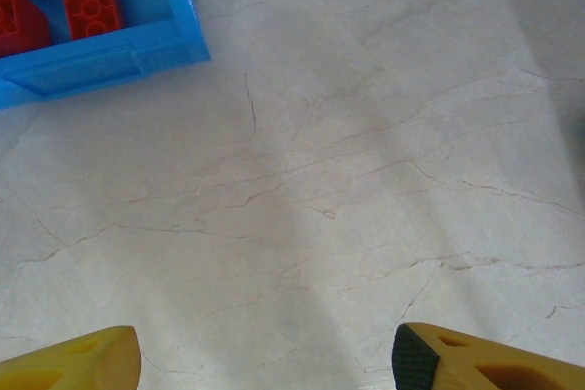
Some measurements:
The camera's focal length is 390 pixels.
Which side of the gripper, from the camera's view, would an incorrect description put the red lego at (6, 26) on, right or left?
right
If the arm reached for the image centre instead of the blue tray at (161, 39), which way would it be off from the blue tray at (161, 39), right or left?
right
